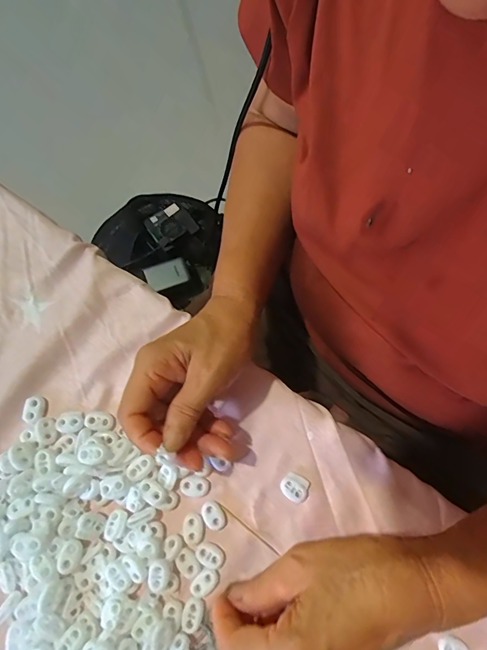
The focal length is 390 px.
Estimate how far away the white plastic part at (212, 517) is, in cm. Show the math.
Endpoints: (213, 501), (213, 530)
True size ≈ 2.3 cm
Size in the image = 530 − 501 = 29 px
Depth = focal length × true size ÷ size in the image = 390 × 2.3 ÷ 29 = 30.9 cm
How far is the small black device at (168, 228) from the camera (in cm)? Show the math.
Endpoints: (152, 237), (190, 214)
True size ≈ 8.2 cm
Size in the image = √((190 − 152)² + (237 − 214)²) = 44 px
Depth = focal length × true size ÷ size in the image = 390 × 8.2 ÷ 44 = 72.7 cm
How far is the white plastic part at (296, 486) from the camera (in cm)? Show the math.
Endpoints: (282, 479), (308, 496)
True size ≈ 2.5 cm
Size in the image = √((308 − 282)² + (496 − 479)²) = 31 px
Depth = focal length × true size ÷ size in the image = 390 × 2.5 ÷ 31 = 31.5 cm
